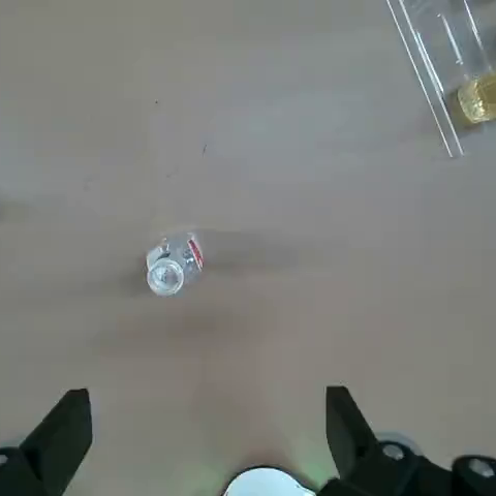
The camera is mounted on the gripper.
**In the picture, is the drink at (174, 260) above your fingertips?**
yes

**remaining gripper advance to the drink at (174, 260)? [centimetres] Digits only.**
31.1

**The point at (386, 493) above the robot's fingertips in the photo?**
no

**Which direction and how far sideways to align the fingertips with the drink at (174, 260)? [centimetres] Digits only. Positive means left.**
6.2

